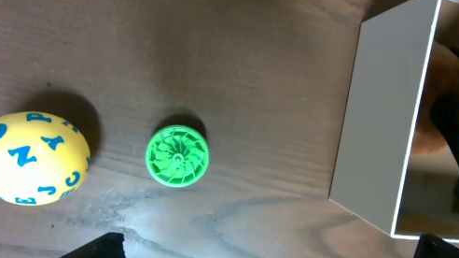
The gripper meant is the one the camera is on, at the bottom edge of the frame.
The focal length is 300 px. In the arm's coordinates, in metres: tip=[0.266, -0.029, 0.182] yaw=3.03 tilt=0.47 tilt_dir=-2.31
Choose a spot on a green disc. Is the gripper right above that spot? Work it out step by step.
Green disc: at (178, 154)
Where the gripper would land: (205, 168)
Offset right in the picture ≈ -0.021 m
Offset up in the picture ≈ 0.012 m
Picture right, in the arm's axes = (cos(yaw), sin(yaw)) = (cos(3.03), sin(3.03)) = (-0.994, 0.111)
Picture up, in the arm's axes = (-sin(yaw), cos(yaw)) = (-0.111, -0.994)
Move = offset right · picture right + offset up · picture up = -0.021 · (-0.994, 0.111) + 0.012 · (-0.111, -0.994) = (0.020, -0.014) m
Goal = tip + move = (0.266, -0.029) + (0.020, -0.014) = (0.286, -0.043) m
Length of the move = √(0.020² + (-0.014)²) = 0.024 m
Lined up (within 0.02 m)? 0.024 ≥ 0.02, so no
